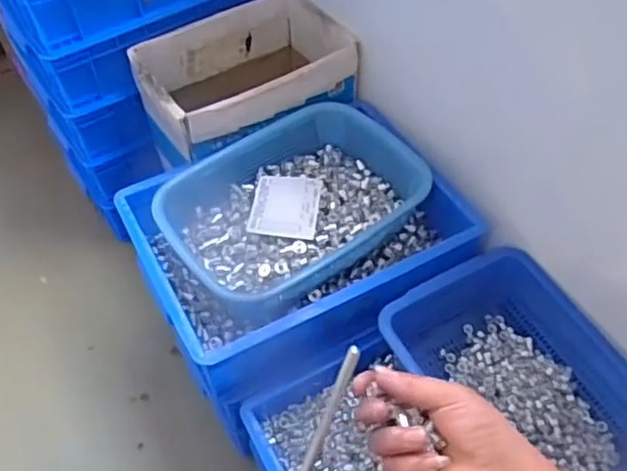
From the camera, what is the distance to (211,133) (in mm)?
858

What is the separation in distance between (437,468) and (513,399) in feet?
1.17

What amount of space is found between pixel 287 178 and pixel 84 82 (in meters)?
0.35

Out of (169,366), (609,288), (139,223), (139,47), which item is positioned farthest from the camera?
(169,366)

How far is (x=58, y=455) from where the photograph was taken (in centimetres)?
87.2

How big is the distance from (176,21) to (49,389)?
59.6 cm

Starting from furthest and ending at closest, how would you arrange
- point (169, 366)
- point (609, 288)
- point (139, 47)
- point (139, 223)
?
1. point (169, 366)
2. point (139, 47)
3. point (139, 223)
4. point (609, 288)

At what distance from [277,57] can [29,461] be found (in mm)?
755

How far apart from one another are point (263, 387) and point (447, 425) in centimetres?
39.8

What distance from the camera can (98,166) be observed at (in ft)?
3.42

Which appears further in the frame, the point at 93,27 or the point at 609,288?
the point at 93,27

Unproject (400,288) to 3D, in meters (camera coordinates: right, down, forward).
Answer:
(0.111, 0.067, 0.785)

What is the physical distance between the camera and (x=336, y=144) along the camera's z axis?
94.1 centimetres

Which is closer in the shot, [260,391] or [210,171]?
[260,391]

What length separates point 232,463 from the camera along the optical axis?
3.147 feet

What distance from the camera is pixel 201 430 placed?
0.97m

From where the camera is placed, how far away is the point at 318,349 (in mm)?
798

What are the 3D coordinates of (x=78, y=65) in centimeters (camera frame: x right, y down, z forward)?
(-34.7, -25.2, 90.7)

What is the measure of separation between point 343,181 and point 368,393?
48.2 centimetres

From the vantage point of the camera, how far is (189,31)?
964 mm

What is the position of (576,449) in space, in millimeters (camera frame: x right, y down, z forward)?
(313, 255, 725)

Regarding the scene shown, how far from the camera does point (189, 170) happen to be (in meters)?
0.86
